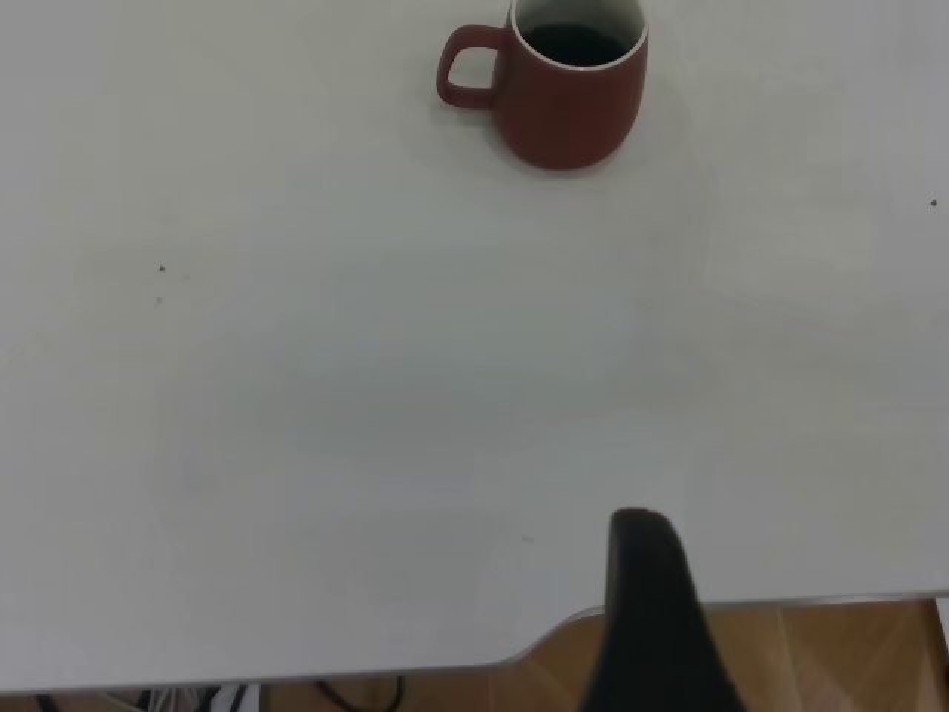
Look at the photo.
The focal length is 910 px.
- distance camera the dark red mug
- The dark red mug sits about 53.5 centimetres away.
